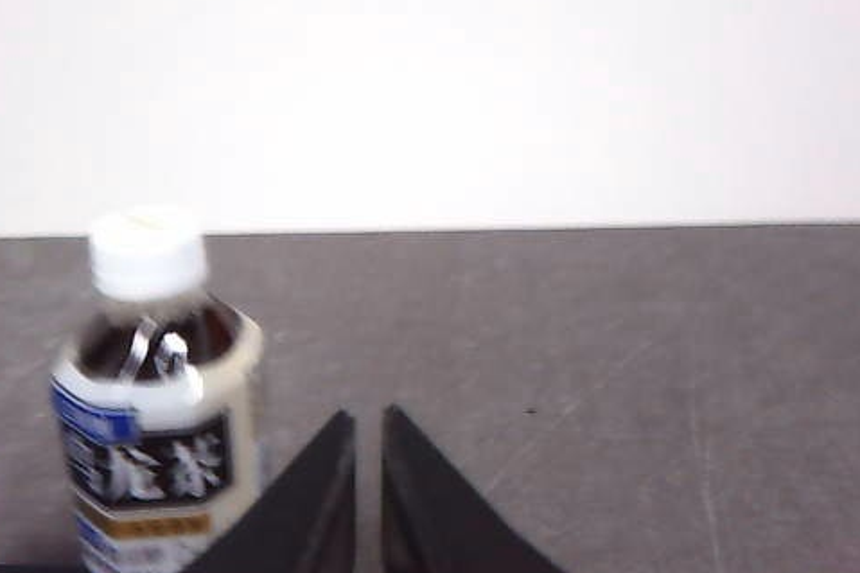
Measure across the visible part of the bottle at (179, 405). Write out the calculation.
True span ≈ 5.4 cm
Edge pixels: (54, 405), (254, 405)
Span in pixels = 254 − 54 = 200 px
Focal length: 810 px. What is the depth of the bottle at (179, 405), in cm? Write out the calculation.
Distance = focal length × true span / span in pixels = 810 × 5.4 / 200 = 21.9 cm
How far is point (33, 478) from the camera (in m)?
0.447
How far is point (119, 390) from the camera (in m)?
0.216
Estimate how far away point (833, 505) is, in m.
0.407
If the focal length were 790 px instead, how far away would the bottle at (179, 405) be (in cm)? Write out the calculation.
Distance = focal length × true span / span in pixels = 790 × 5.4 / 200 = 21.3 cm
